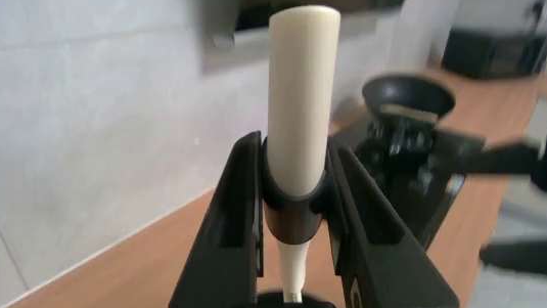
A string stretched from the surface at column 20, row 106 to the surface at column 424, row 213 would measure 812 mm.
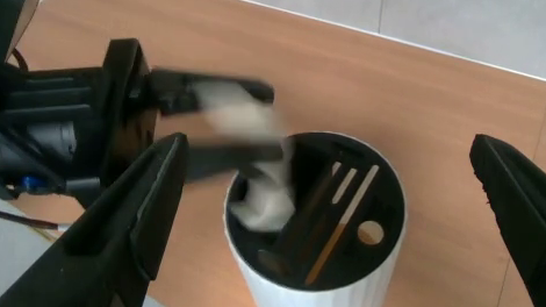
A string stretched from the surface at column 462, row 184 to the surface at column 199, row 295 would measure 396 mm.
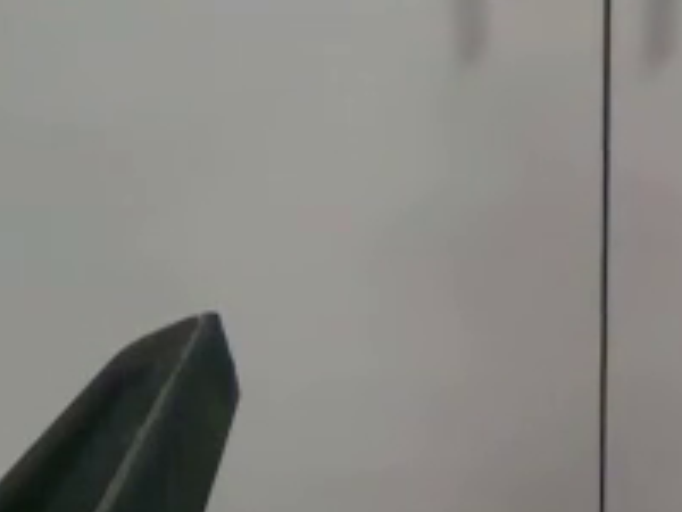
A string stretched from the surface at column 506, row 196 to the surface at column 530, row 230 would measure 23 mm.
